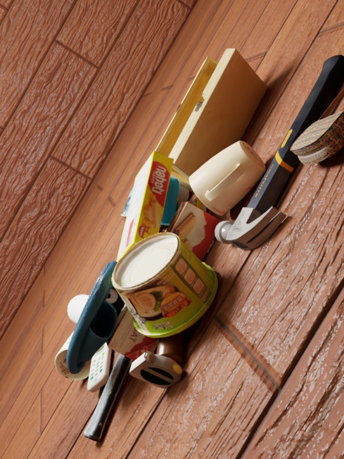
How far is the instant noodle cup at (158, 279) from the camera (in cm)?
86.3
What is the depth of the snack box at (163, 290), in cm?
97.2
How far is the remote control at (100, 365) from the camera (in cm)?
114.3
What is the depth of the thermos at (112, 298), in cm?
123.8
